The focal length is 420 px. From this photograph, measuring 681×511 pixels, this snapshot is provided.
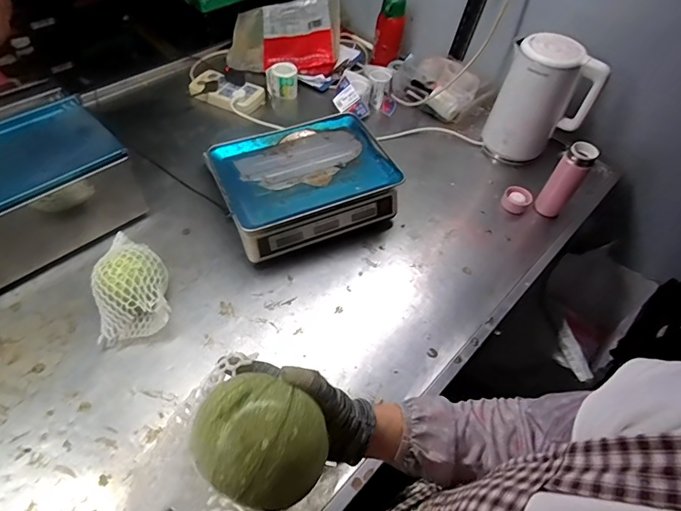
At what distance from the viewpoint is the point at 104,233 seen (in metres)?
0.790

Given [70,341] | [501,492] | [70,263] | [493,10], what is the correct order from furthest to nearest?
[493,10]
[70,263]
[70,341]
[501,492]

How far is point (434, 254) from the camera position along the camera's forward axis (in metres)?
0.843

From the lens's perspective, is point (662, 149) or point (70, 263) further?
point (662, 149)

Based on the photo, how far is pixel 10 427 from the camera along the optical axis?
1.963ft

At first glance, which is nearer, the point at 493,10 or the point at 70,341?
the point at 70,341

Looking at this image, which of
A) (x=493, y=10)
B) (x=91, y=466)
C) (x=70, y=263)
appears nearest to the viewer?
(x=91, y=466)

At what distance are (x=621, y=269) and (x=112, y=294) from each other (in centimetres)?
123.3

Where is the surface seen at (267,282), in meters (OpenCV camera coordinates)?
(-0.135, 0.049, 0.784)

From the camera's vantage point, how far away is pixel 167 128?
102.8cm

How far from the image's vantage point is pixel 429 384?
0.667 m

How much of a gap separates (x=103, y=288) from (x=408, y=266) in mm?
526

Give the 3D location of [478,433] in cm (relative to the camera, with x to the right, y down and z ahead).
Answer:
(13.4, 17.2, 41.5)

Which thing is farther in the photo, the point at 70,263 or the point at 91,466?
the point at 70,263

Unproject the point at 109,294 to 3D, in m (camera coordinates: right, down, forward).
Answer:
(-0.358, 0.061, 0.650)

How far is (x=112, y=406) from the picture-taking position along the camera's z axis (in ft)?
2.069

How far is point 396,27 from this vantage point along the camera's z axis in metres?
1.112

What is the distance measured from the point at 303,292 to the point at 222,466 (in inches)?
18.96

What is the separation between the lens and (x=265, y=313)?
0.740m

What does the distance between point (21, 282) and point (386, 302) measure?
650mm

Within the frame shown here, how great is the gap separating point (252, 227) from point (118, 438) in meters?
0.373

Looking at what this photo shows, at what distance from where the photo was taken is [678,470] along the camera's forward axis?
21.5 cm

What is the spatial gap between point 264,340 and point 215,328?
87mm
